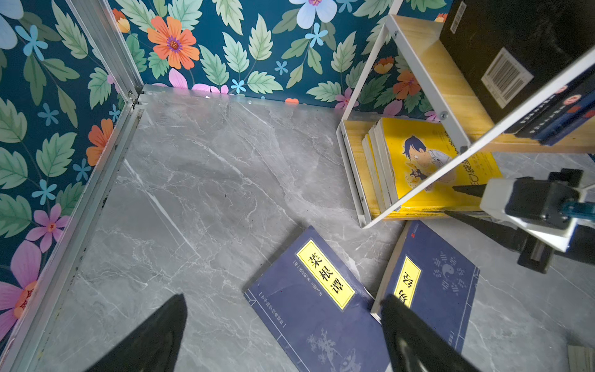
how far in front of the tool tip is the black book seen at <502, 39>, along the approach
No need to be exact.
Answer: 6 inches
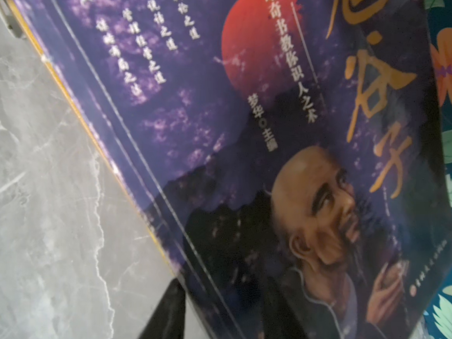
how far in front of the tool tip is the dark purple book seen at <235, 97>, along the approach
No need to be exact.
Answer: 1 inch
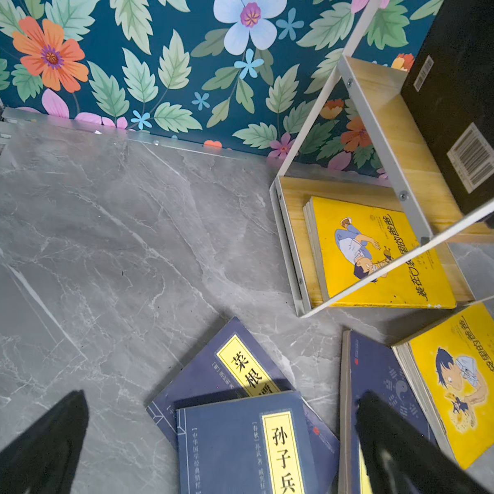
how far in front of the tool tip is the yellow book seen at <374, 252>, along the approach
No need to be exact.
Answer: 11 inches
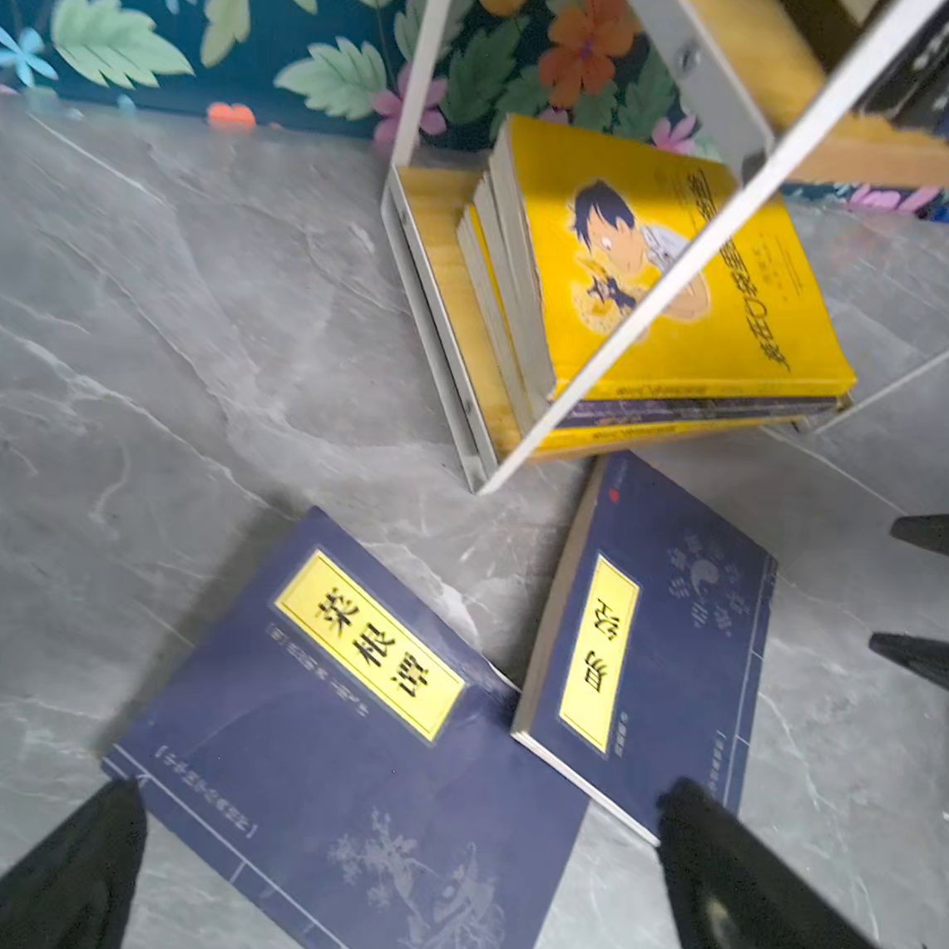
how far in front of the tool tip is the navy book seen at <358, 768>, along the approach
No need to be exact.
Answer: 4 inches
